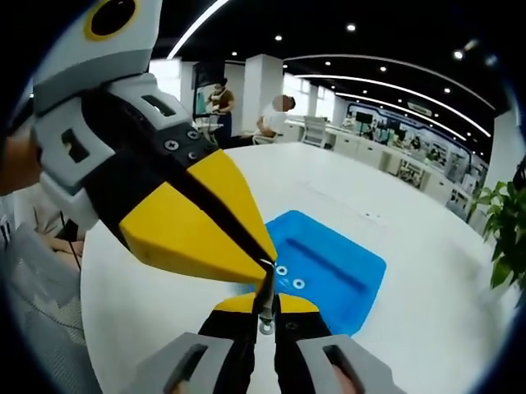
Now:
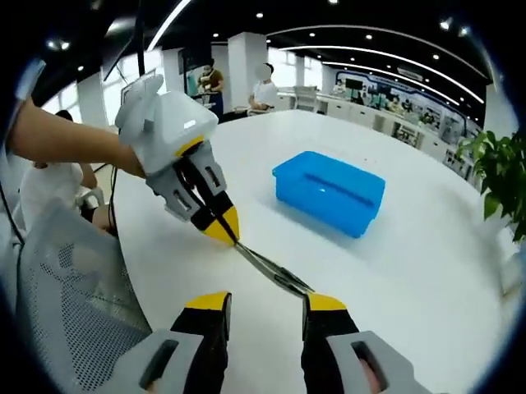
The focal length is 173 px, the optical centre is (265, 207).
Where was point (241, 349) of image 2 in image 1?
out of view
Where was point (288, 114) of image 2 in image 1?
[293, 147]
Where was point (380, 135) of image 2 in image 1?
[386, 177]
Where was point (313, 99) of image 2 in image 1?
[322, 131]
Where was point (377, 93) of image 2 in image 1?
[386, 129]
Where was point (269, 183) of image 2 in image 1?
hidden
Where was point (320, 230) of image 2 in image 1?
hidden
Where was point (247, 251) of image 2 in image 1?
hidden
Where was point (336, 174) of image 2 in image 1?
[327, 245]
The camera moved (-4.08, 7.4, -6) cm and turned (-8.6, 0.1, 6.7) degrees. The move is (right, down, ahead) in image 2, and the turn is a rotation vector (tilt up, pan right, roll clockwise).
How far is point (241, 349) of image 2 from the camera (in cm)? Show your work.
Match in image 1: out of view, so can't triangulate
Estimated depth: about 12.6 cm
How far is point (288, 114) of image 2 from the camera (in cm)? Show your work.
Match in image 1: (293, 147)
Lens distortion: too large to triangulate
Estimated depth: about 91.3 cm
